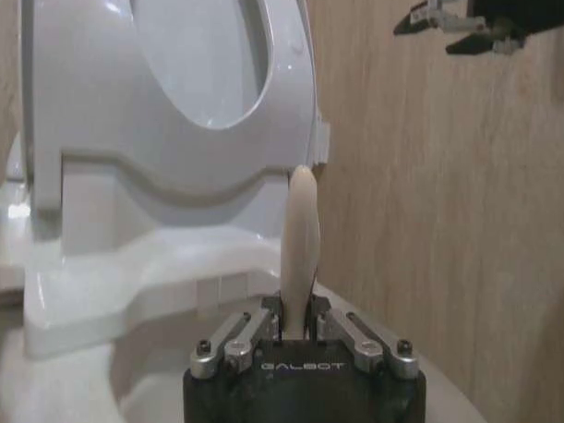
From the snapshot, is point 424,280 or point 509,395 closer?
point 509,395

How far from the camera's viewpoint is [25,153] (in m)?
0.288

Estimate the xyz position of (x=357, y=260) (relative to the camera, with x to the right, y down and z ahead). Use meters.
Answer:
(0.218, 0.108, 0.864)

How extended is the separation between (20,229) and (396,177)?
72.4cm

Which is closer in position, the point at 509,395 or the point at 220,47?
the point at 220,47

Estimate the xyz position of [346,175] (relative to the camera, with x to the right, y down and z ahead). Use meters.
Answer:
(0.190, -0.078, 0.885)

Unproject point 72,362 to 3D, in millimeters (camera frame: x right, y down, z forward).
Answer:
(-188, 102, 267)

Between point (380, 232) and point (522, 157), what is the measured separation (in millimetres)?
332

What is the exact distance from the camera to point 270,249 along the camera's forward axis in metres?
0.465

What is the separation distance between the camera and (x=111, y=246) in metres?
0.345

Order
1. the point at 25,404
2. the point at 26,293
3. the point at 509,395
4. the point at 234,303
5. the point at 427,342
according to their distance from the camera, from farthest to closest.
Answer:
the point at 427,342, the point at 509,395, the point at 234,303, the point at 26,293, the point at 25,404

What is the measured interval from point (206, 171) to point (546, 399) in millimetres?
670

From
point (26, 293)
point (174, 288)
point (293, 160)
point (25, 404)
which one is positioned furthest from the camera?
point (293, 160)

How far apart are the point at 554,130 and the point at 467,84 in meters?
0.167

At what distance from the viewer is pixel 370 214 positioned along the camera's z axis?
0.823 metres

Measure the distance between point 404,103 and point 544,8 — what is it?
447 mm

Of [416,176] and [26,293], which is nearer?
[26,293]

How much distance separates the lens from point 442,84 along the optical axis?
66.5 cm

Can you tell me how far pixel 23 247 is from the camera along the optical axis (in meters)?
0.292

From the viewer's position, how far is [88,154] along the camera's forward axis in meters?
0.317

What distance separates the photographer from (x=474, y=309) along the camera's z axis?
0.627 meters

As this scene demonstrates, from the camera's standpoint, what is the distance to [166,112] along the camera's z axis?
1.155 feet

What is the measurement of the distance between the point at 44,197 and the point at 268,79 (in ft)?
0.961
